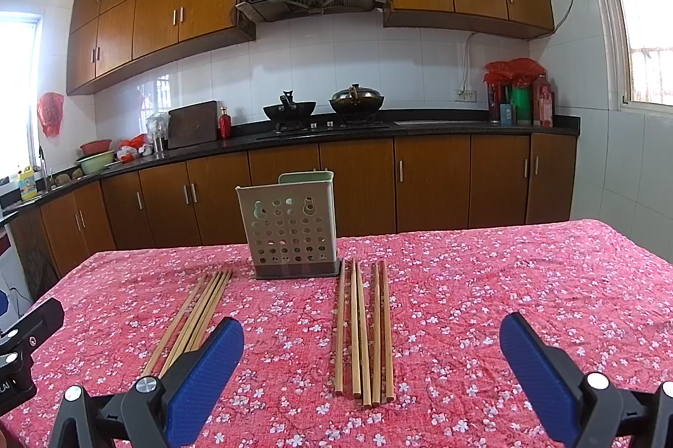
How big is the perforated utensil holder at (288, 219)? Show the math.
Actual size ~ 15.7 cm
Edge pixels: (284, 174), (291, 277)
Size in the image = sqrt((291 - 284)**2 + (277 - 174)**2) = 103 px
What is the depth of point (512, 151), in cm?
160.3
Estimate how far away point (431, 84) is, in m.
1.989
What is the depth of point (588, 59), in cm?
131.2
